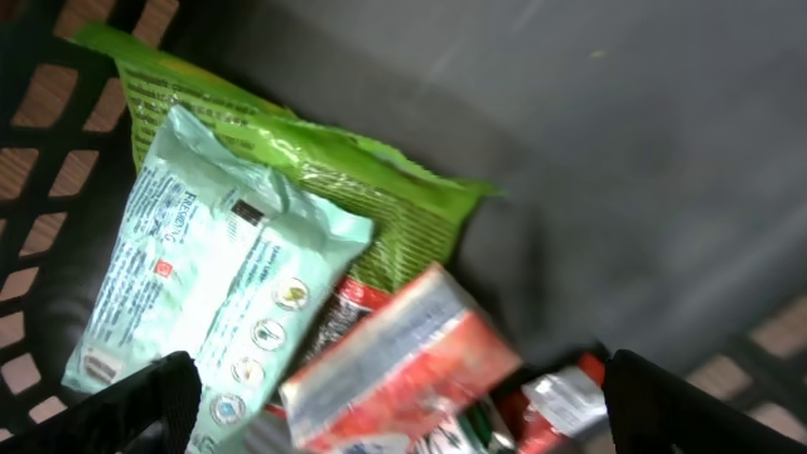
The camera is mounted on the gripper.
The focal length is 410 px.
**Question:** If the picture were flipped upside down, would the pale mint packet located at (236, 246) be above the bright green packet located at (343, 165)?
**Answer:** yes

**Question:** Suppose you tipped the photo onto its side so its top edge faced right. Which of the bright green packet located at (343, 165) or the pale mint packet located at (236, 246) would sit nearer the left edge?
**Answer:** the pale mint packet

